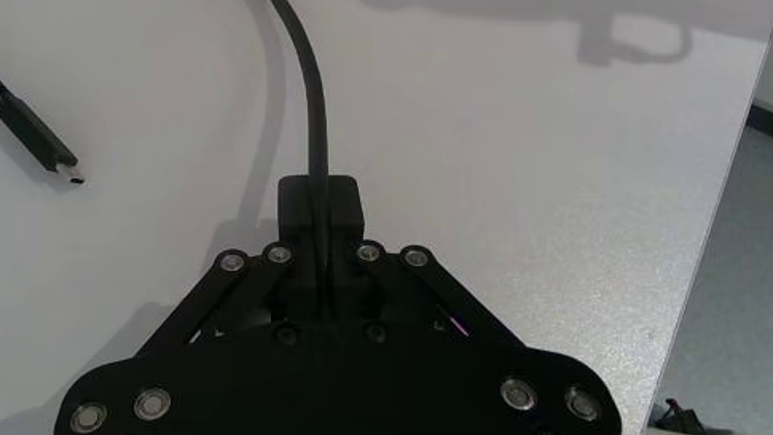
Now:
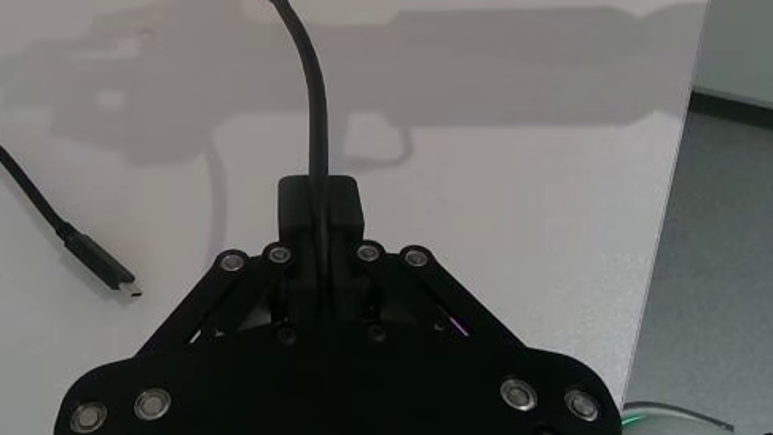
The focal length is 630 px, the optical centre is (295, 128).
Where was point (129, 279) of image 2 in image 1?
[71, 162]
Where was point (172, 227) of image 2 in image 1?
[133, 104]
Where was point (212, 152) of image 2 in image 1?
[194, 21]
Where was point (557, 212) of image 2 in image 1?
[601, 157]
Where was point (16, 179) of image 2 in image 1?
out of view
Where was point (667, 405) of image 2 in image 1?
hidden
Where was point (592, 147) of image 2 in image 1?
[650, 88]
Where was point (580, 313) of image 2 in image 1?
[617, 278]
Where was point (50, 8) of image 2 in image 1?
out of view
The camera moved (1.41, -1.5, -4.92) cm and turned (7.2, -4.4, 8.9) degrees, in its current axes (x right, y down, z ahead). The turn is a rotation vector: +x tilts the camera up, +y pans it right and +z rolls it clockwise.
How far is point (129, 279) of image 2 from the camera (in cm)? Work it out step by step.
Same point in image 1: (71, 162)
Lens distortion: small
With the camera's turn undone = (71, 162) rotated by (-7.2, 4.4, -8.9) degrees = (134, 271)
Parallax in y = 271 - 279 = -8 px, too small to triangulate
Depth by eye: about 23.0 cm
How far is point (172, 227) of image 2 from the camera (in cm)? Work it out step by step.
Same point in image 1: (133, 104)
Lens distortion: small
With the camera's turn undone = (133, 104) rotated by (-7.2, 4.4, -8.9) degrees = (187, 204)
Parallax in y = 204 - 227 = -23 px
Pixels from centre = 204 - 128 = 76 px
Depth = (focal length * move down - pixels from centre * move ahead) / parallax = (630 * (-1.5) - 76 * (-4.92)) / (-23) = (-945 - (-373.92)) / (-23) = -571.08 / (-23) = 24.8 cm
